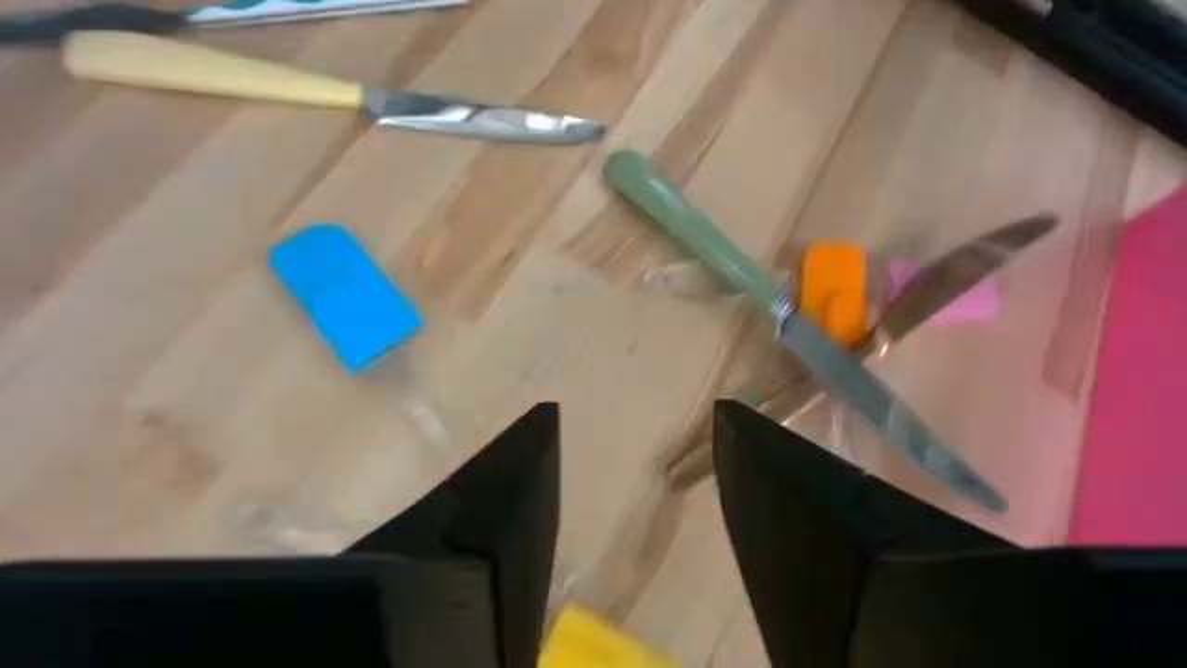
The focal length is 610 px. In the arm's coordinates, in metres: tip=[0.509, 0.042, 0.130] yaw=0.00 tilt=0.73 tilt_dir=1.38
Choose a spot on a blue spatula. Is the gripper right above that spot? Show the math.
Blue spatula: pixel (344, 294)
Spot straight below the gripper: (560, 498)
Gap right in the image: about -0.086 m
Gap up in the image: about 0.073 m
Image right, in the arm's axes = (cos(yaw), sin(yaw)) = (cos(0.00), sin(0.00)) = (1.000, 0.000)
Image up, in the arm's axes = (-sin(yaw), cos(yaw)) = (0.000, 1.000)
Move = gap right * image right + gap up * image up = -0.086 * (1.000, 0.000) + 0.073 * (0.000, 1.000) = (-0.086, 0.073) m
Goal = tip + move = (0.509, 0.042) + (-0.086, 0.073) = (0.423, 0.115) m
Length of the move = sqrt((-0.086)^2 + 0.073^2) = 0.113 m
Lined up (within 0.02 m)? 0.113 >= 0.02, so no
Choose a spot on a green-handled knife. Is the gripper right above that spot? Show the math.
Green-handled knife: pixel (798, 320)
Spot straight below the gripper: (560, 498)
Gap right in the image: about 0.098 m
Gap up in the image: about 0.074 m
Image right, in the arm's axes = (cos(yaw), sin(yaw)) = (cos(0.00), sin(0.00)) = (1.000, 0.000)
Image up, in the arm's axes = (-sin(yaw), cos(yaw)) = (0.000, 1.000)
Move = gap right * image right + gap up * image up = 0.098 * (1.000, 0.000) + 0.074 * (0.000, 1.000) = (0.098, 0.074) m
Goal = tip + move = (0.509, 0.042) + (0.098, 0.074) = (0.607, 0.116) m
Length of the move = sqrt(0.098^2 + 0.074^2) = 0.123 m
Lined up (within 0.02 m)? 0.123 >= 0.02, so no
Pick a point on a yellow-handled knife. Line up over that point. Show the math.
Yellow-handled knife: pixel (316, 84)
Spot straight below the gripper: (560, 498)
Gap right in the image: about -0.109 m
Gap up in the image: about 0.163 m
Image right, in the arm's axes = (cos(yaw), sin(yaw)) = (cos(0.00), sin(0.00)) = (1.000, 0.000)
Image up, in the arm's axes = (-sin(yaw), cos(yaw)) = (0.000, 1.000)
Move = gap right * image right + gap up * image up = -0.109 * (1.000, 0.000) + 0.163 * (0.000, 1.000) = (-0.109, 0.163) m
Goal = tip + move = (0.509, 0.042) + (-0.109, 0.163) = (0.400, 0.205) m
Length of the move = sqrt((-0.109)^2 + 0.163^2) = 0.196 m
Lined up before moving (within 0.02 m)? 0.196 >= 0.02, so no
